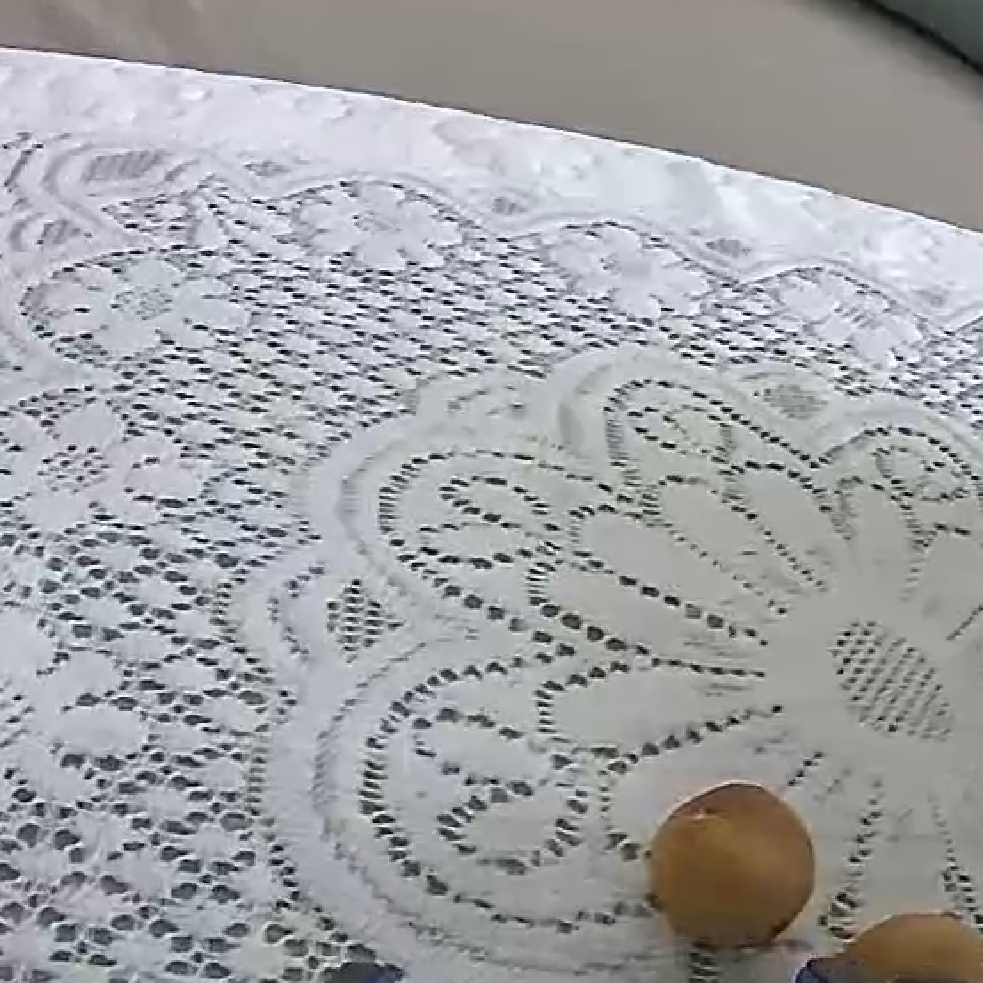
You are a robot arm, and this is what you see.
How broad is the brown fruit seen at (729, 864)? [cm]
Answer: 2.7
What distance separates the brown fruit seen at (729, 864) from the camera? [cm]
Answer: 20.6
